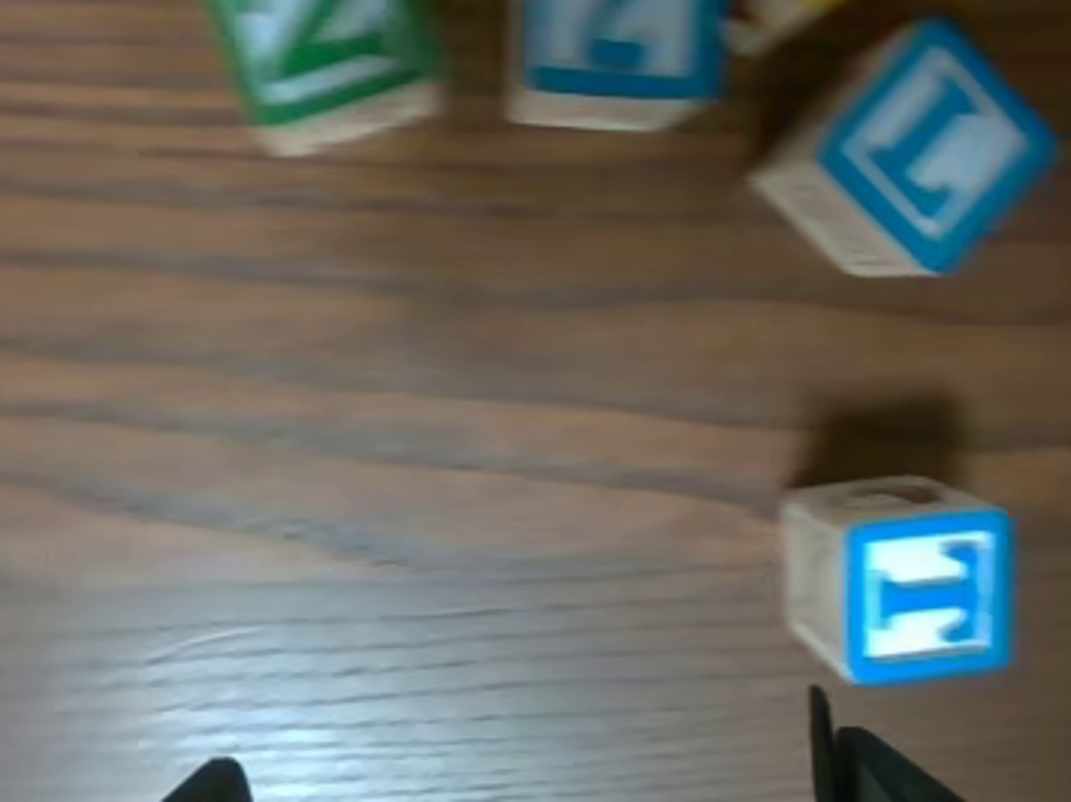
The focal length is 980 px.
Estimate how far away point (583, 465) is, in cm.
19.3
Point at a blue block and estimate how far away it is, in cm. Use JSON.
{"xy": [930, 562], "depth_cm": 17.1}
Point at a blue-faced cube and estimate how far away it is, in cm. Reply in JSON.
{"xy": [903, 170], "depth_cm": 15.8}
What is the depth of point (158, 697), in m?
0.19
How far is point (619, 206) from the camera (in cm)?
18.5
